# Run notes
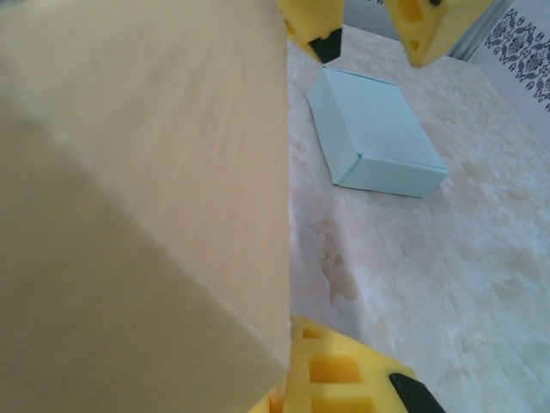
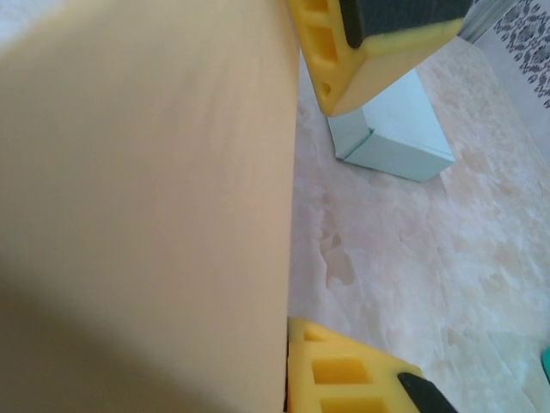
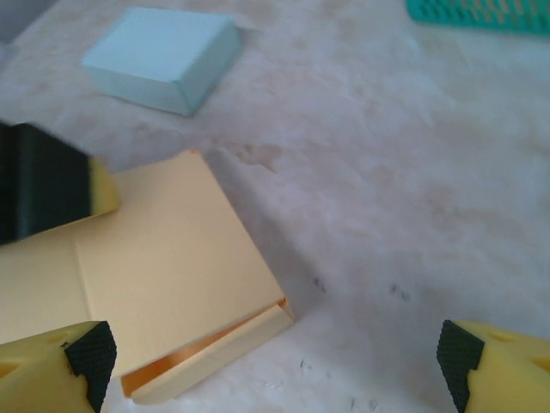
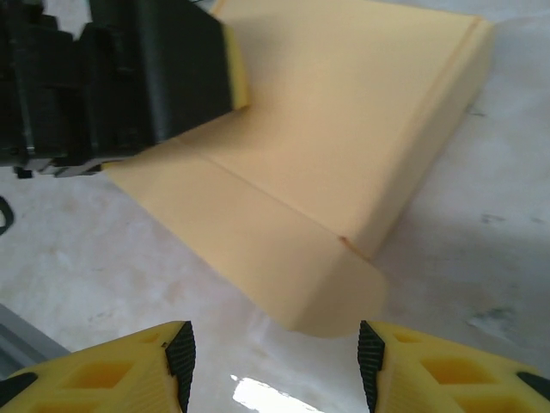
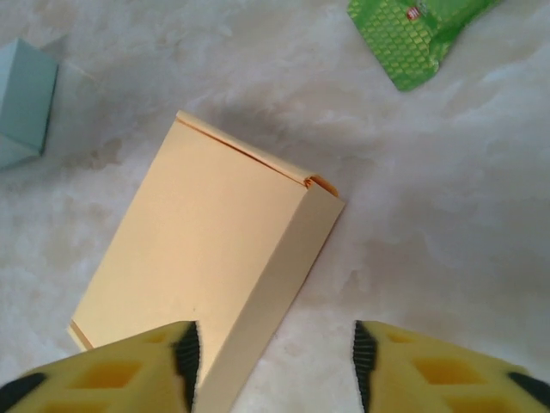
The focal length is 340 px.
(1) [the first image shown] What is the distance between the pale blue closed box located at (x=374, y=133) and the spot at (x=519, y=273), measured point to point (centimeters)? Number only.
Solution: 19.8
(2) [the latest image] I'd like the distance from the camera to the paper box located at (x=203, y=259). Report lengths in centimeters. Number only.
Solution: 17.0
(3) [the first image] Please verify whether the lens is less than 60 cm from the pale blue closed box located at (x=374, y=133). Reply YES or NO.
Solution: YES
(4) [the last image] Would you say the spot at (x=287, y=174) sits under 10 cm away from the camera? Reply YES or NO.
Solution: NO
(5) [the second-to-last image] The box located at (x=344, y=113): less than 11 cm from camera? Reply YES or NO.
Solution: NO
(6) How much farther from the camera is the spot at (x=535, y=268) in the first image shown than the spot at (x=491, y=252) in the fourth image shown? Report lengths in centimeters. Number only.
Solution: 20.1
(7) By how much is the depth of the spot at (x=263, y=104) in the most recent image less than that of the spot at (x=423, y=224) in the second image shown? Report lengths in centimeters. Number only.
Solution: 8.5
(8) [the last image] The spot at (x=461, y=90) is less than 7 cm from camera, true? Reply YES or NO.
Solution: NO
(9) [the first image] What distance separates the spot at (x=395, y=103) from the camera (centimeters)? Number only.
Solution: 37.9
